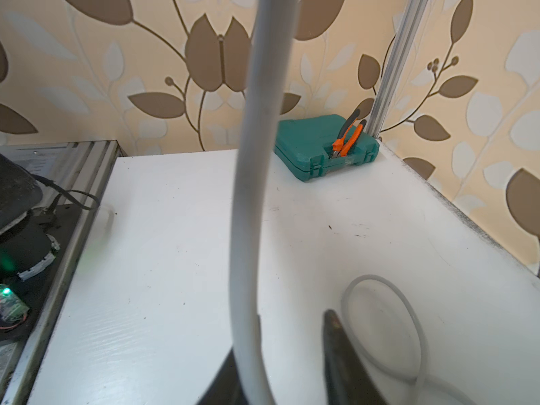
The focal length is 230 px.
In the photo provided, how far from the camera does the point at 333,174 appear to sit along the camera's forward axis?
1.775 ft

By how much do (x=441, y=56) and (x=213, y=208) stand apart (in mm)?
594

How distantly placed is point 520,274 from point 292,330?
1.346 feet

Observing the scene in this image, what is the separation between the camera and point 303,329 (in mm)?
293

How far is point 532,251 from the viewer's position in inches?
14.61

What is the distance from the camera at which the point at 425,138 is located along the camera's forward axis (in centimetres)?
53.8

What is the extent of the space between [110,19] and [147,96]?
0.431ft

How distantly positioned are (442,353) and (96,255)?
1.638ft

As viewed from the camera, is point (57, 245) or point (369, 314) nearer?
point (369, 314)

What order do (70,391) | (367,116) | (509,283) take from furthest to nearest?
(367,116), (509,283), (70,391)

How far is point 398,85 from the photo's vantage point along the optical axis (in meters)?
0.603

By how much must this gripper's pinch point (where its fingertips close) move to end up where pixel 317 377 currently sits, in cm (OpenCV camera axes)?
(4.7, 13.6, 16.1)

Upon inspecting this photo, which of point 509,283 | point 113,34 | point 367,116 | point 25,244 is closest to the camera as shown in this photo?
point 25,244

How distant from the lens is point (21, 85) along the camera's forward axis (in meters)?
0.456

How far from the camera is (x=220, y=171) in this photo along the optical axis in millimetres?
525

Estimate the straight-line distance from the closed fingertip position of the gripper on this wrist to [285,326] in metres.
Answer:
0.223

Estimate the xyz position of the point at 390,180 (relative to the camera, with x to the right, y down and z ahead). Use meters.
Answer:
(0.300, -0.050, 0.537)

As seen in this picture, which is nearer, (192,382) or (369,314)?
(192,382)

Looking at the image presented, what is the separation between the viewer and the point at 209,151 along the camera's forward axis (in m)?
0.644

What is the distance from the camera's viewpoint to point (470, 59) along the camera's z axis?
42.7cm

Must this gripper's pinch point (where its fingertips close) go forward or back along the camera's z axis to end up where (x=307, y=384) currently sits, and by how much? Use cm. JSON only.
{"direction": "forward", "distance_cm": 15.7}

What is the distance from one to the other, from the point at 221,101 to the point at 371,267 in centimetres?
48.5

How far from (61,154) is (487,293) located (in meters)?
0.837

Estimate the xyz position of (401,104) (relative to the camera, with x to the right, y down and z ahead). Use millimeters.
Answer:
(364, -252, 595)

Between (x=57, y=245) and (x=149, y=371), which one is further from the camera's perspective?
(x=57, y=245)

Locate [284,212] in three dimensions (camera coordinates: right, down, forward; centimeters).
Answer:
(3.0, 1.8, 44.2)

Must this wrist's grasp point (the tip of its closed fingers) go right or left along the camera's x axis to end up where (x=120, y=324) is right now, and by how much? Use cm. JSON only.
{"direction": "left", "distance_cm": 19.0}
